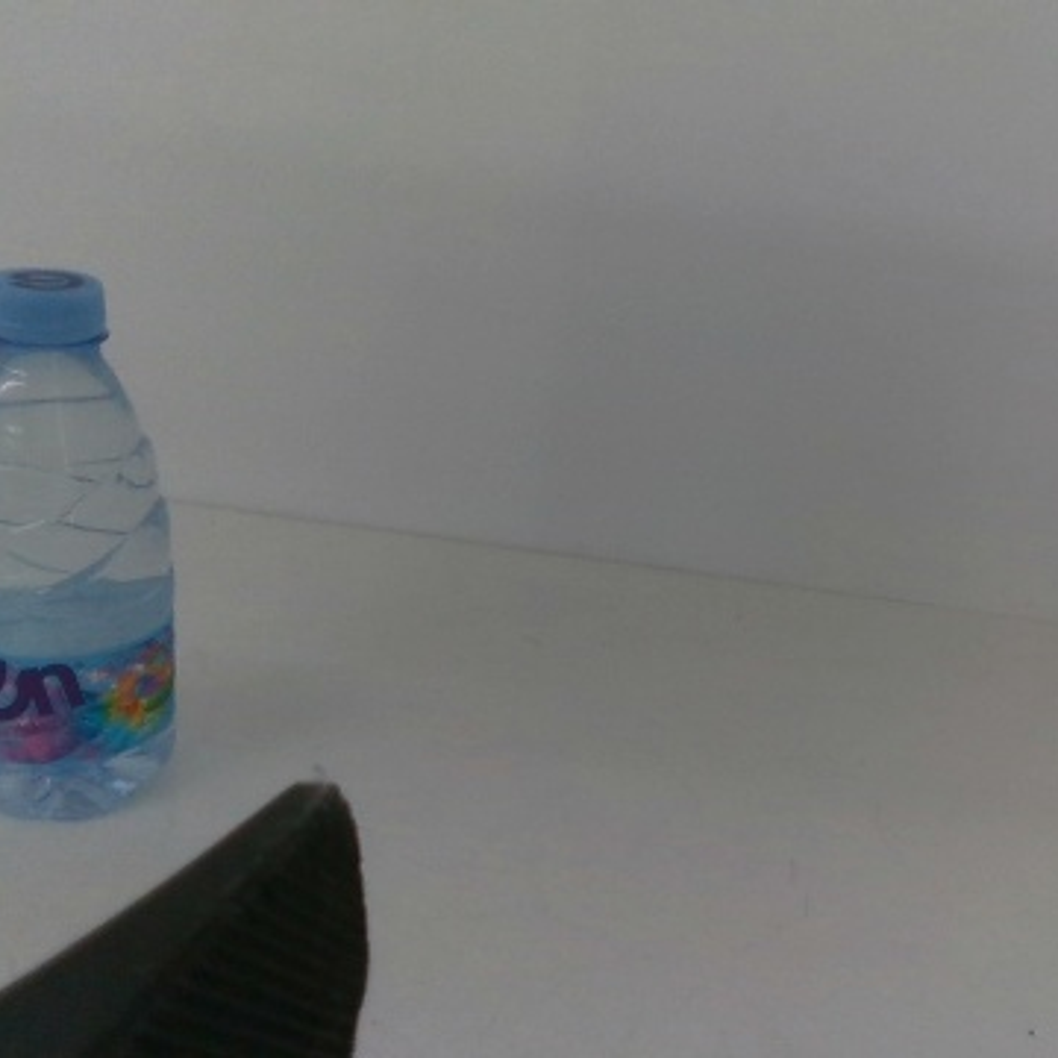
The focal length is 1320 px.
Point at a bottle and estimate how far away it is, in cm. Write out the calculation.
Location: (57, 518)
Endpoints: (47, 270), (59, 817)
Apparent size = sqrt((59 - 47)**2 + (817 - 270)**2) = 547 px
Physical size ~ 16.5 cm
Distance from the camera = focal length * physical size / apparent size = 1320 * 16.5 / 547 = 39.8 cm
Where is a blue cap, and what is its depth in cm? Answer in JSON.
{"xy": [42, 304], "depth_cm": 36.7}
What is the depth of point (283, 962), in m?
0.100
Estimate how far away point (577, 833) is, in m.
0.454
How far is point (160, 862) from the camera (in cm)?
40.7
